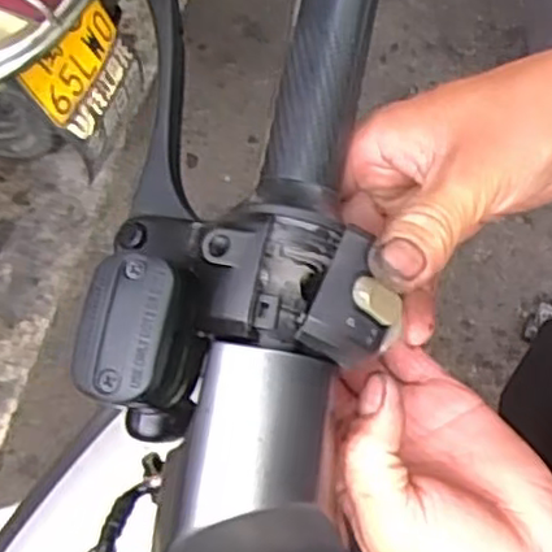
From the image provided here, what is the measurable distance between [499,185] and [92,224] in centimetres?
133.7

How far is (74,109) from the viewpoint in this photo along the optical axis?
4.250ft

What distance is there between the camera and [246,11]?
173.2 centimetres

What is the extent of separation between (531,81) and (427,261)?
0.083m

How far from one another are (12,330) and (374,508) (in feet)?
4.237

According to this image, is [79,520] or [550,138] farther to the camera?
[79,520]

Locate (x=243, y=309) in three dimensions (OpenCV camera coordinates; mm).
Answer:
(-10, 11, 273)

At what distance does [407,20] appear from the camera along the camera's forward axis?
1689mm

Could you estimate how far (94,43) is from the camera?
1297mm

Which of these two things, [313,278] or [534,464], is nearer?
[313,278]

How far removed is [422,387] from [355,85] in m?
0.139

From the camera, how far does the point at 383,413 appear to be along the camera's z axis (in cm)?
30.7

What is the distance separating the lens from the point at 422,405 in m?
0.351

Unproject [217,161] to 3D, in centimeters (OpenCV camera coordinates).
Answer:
(-11.3, -22.9, 159.1)

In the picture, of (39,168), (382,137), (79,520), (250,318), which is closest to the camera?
(250,318)

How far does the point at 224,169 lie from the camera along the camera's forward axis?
5.200 feet

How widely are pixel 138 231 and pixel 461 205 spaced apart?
12.5cm

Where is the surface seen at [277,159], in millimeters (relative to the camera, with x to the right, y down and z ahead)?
(1, -44, 297)

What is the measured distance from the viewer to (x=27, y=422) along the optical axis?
4.666 feet

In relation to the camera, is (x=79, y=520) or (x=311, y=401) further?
(x=79, y=520)

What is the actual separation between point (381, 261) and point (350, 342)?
0.031 m

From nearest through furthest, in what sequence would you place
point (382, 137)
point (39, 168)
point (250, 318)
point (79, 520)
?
1. point (250, 318)
2. point (382, 137)
3. point (79, 520)
4. point (39, 168)

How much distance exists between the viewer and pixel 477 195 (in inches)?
11.15
